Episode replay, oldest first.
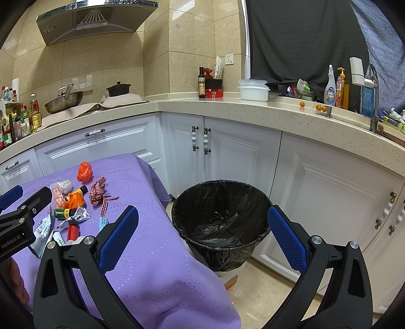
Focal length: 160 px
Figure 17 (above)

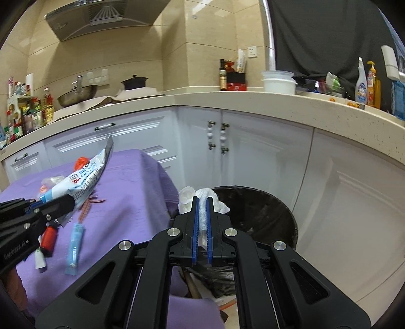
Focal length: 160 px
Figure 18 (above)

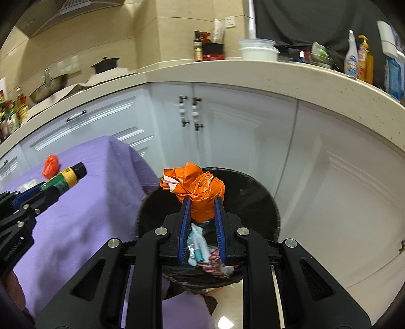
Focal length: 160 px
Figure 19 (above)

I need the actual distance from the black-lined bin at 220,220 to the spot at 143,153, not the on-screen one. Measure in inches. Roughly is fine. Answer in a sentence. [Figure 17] The direct distance between the black-lined bin at 220,220 and the spot at 143,153 works out to 26 inches.
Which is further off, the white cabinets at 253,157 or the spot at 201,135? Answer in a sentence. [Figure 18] Between the white cabinets at 253,157 and the spot at 201,135, the greater distance from the camera belongs to the spot at 201,135.
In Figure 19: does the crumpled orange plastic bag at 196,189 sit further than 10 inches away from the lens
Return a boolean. False
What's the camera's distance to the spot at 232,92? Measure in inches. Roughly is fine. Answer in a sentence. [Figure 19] The spot at 232,92 appears at a camera distance of 14 inches.
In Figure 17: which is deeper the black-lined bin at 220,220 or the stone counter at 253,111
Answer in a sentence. Of the two, the black-lined bin at 220,220 and the stone counter at 253,111, the farther is the black-lined bin.
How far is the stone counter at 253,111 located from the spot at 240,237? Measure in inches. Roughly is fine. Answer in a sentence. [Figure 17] distance from the stone counter at 253,111 to the spot at 240,237 is roughly 15 inches
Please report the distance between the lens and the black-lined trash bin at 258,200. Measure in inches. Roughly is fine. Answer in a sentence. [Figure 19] The photo places the black-lined trash bin at 258,200 at a depth of 12 inches.
